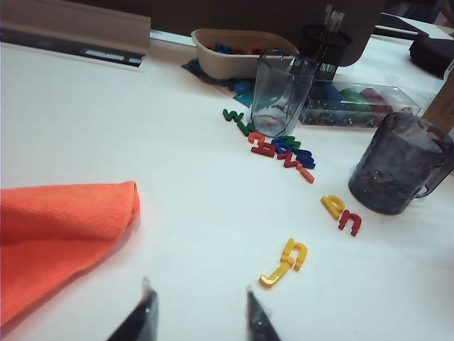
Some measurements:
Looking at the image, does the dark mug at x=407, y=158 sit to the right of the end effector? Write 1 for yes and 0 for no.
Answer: 1
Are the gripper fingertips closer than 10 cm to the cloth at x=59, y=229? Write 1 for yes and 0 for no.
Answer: 0
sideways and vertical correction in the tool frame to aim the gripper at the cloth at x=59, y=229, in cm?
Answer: To center the cloth at x=59, y=229 on the tool axis, the gripper moves 12.6 cm left and 8.8 cm down.
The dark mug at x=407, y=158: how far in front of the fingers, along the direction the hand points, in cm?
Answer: Estimated 23.3 cm.
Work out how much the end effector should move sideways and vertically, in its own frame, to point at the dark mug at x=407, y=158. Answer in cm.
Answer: Move the gripper 18.6 cm right and 8.3 cm down.
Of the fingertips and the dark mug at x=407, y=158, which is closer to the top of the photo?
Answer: The dark mug at x=407, y=158 is nearer the top of the photo than the fingertips.
